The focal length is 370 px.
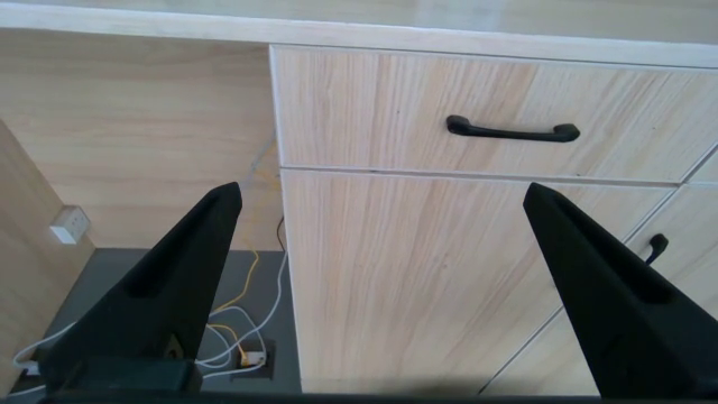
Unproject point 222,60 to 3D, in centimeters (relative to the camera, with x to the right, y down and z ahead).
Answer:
(-27.6, -31.3, 75.3)

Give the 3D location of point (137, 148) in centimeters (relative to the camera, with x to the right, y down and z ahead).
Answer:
(-55.1, -15.9, 91.8)

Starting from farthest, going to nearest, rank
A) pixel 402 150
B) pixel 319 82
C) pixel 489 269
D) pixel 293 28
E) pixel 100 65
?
pixel 100 65 → pixel 489 269 → pixel 402 150 → pixel 319 82 → pixel 293 28

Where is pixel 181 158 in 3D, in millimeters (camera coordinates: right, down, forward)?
(-451, -136, 941)

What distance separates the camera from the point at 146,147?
0.915m

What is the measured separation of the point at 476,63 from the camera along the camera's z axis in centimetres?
32.0

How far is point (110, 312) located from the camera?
2.84 inches

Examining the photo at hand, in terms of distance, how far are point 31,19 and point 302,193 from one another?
267 mm

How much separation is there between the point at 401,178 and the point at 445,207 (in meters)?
0.069

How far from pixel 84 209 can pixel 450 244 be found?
1.100 metres

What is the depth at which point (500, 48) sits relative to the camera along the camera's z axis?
1.015 ft

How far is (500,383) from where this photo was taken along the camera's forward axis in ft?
2.831

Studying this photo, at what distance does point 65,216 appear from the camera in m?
1.031

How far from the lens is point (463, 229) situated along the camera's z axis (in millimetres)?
464

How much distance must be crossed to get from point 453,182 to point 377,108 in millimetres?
129

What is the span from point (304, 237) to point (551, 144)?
303mm

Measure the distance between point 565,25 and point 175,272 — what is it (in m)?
0.358

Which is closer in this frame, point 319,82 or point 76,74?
point 319,82

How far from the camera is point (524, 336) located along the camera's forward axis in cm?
68.4

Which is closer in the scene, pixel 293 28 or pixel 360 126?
pixel 293 28

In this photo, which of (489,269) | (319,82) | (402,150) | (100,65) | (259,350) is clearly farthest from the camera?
(259,350)

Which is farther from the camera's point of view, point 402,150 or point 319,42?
point 402,150

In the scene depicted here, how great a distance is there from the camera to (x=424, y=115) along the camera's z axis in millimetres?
359
